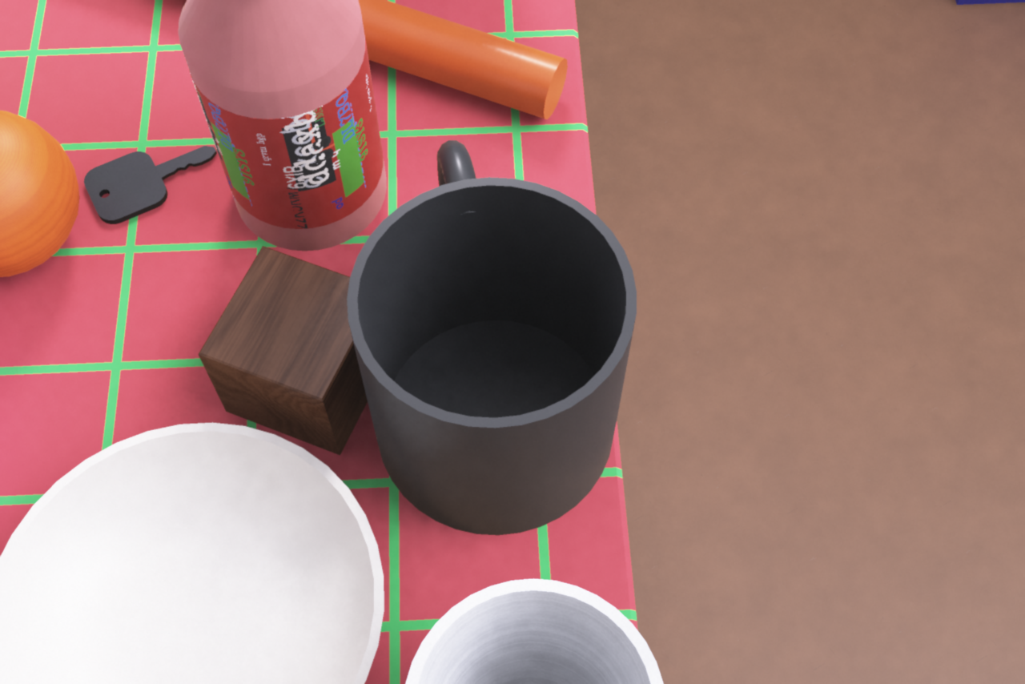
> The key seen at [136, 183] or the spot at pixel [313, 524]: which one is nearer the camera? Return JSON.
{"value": "spot at pixel [313, 524]"}
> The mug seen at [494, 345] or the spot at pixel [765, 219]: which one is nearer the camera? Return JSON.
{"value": "mug seen at [494, 345]"}
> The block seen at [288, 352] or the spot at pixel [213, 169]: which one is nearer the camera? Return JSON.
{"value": "block seen at [288, 352]"}
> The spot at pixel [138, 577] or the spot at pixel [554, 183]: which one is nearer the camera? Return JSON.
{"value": "spot at pixel [138, 577]"}
